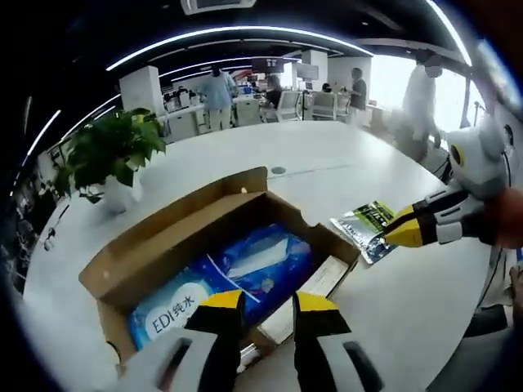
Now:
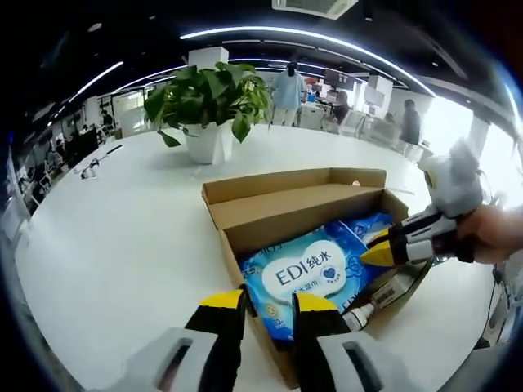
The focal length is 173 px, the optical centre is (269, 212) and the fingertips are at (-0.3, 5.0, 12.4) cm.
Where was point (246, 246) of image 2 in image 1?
[126, 302]
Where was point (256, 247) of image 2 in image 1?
[138, 299]
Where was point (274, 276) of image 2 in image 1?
[152, 325]
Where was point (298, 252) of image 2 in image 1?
[168, 299]
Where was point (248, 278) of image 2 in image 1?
[138, 327]
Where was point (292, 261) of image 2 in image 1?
[163, 309]
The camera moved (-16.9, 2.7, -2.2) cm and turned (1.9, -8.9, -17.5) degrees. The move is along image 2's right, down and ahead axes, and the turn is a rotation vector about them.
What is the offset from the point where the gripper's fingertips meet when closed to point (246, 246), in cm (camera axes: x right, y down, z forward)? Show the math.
Match in image 1: (126, 302)
Lens distortion: too large to triangulate
Depth: about 19.7 cm
Right of the camera = (x - centre x) * depth / focal length = (246 - 269) * 19.7 / 173 = -2.6 cm
Down from the camera = (y - centre y) * depth / focal length = (246 - 212) * 19.7 / 173 = 3.9 cm
Offset = (right, down, depth) - fingertips = (-2.6, 3.9, 19.7) - (-0.3, 5.0, 12.4) = (-2.3, -1.1, 7.3) cm
Between the fingers? no
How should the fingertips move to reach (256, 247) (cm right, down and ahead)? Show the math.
Match in image 1: (138, 299)
Lens distortion: too large to triangulate
Depth: about 20.5 cm
Right of the camera: about -1.6 cm
Down from the camera: about 4.3 cm
Offset = (right, down, depth) - fingertips = (-1.6, 4.3, 20.5) - (-0.3, 5.0, 12.4) = (-1.3, -0.7, 8.1) cm
Between the fingers? no
